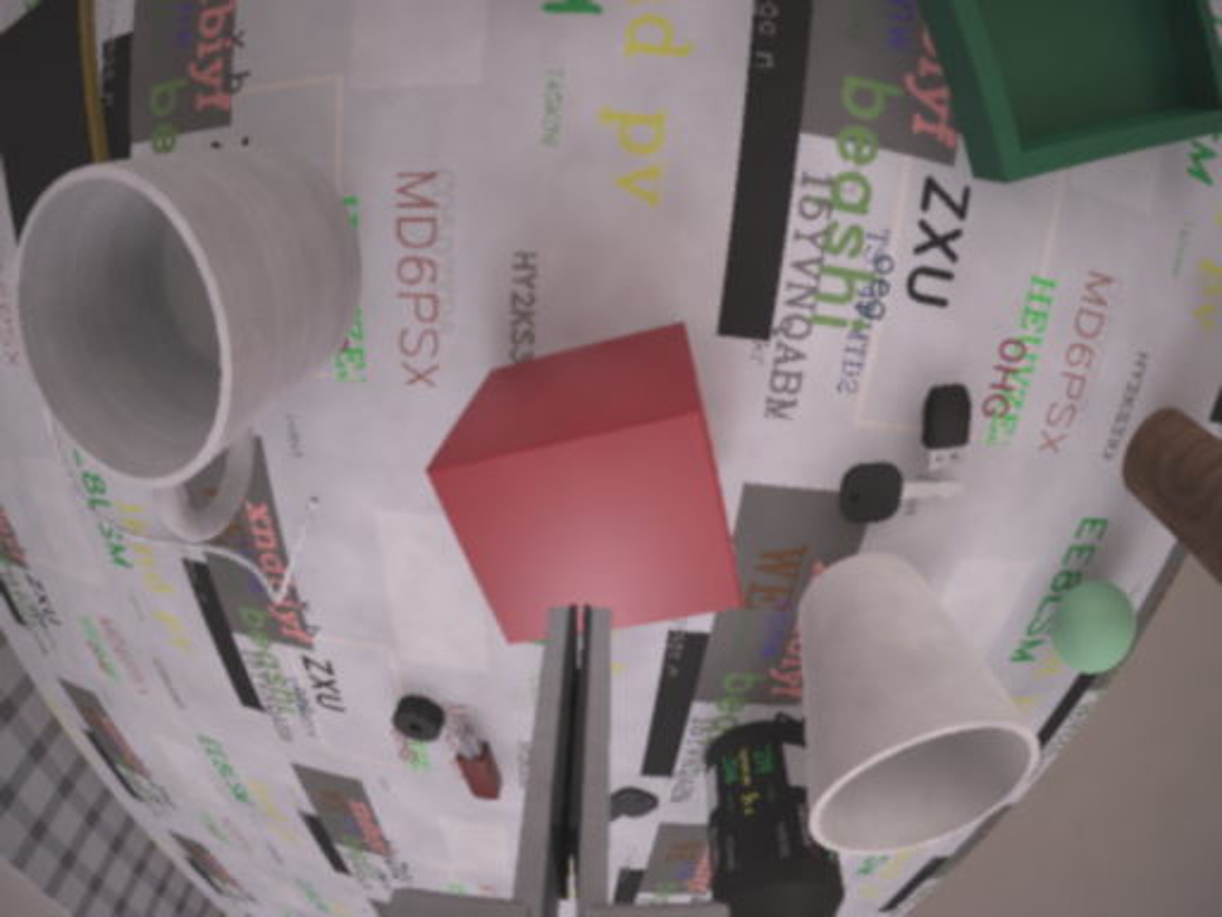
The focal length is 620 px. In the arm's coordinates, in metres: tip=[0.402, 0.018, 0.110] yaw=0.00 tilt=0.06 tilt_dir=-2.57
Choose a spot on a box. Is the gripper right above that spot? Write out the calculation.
Box: at (590, 488)
Where the gripper would land: (601, 500)
Offset right in the picture ≈ -0.002 m
Offset up in the picture ≈ 0.003 m
Picture right, in the arm's axes = (cos(yaw), sin(yaw)) = (cos(0.00), sin(0.00)) = (1.000, 0.000)
Picture up, in the arm's axes = (-sin(yaw), cos(yaw)) = (0.000, 1.000)
Move = offset right × picture right + offset up × picture up = -0.002 × (1.000, 0.000) + 0.003 × (0.000, 1.000) = (-0.002, 0.003) m
New position = tip + move = (0.402, 0.018) + (-0.002, 0.003) = (0.400, 0.021) m
Length of the move = √((-0.002)² + 0.003²) = 0.004 m
Lined up (within 0.02 m)? 0.004 < 0.02, so yes
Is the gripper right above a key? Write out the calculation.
Key: at (884, 490)
Where the gripper would land: (601, 500)
Offset right in the picture ≈ 0.098 m
Offset up in the picture ≈ -0.033 m
Picture right, in the arm's axes = (cos(yaw), sin(yaw)) = (cos(0.00), sin(0.00)) = (1.000, 0.000)
Picture up, in the arm's axes = (-sin(yaw), cos(yaw)) = (0.000, 1.000)
Move = offset right × picture right + offset up × picture up = 0.098 × (1.000, 0.000) + (-0.033) × (0.000, 1.000) = (0.098, -0.033) m
New position = tip + move = (0.402, 0.018) + (0.098, -0.033) = (0.500, -0.015) m
Length of the move = √(0.098² + (-0.033)²) = 0.103 m
Lined up (within 0.02 m)? 0.103 ≥ 0.02, so no
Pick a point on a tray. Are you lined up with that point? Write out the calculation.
Tray: at (1075, 79)
Where the gripper would land: (601, 500)
Offset right in the picture ≈ 0.148 m
Offset up in the picture ≈ 0.121 m
Picture right, in the arm's axes = (cos(yaw), sin(yaw)) = (cos(0.00), sin(0.00)) = (1.000, 0.000)
Picture up, in the arm's axes = (-sin(yaw), cos(yaw)) = (0.000, 1.000)
Move = offset right × picture right + offset up × picture up = 0.148 × (1.000, 0.000) + 0.121 × (0.000, 1.000) = (0.148, 0.121) m
New position = tip + move = (0.402, 0.018) + (0.148, 0.121) = (0.550, 0.139) m
Length of the move = √(0.148² + 0.121²) = 0.191 m
Lined up (within 0.02 m)? 0.191 ≥ 0.02, so no
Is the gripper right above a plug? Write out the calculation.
Plug: at (946, 426)
Where the gripper would land: (601, 500)
Offset right in the picture ≈ 0.113 m
Offset up in the picture ≈ -0.004 m
Picture right, in the arm's axes = (cos(yaw), sin(yaw)) = (cos(0.00), sin(0.00)) = (1.000, 0.000)
Picture up, in the arm's axes = (-sin(yaw), cos(yaw)) = (0.000, 1.000)
Move = offset right × picture right + offset up × picture up = 0.113 × (1.000, 0.000) + (-0.004) × (0.000, 1.000) = (0.113, -0.004) m
New position = tip + move = (0.402, 0.018) + (0.113, -0.004) = (0.515, 0.014) m
Length of the move = √(0.113² + (-0.004)²) = 0.113 m
Lined up (within 0.02 m)? 0.113 ≥ 0.02, so no
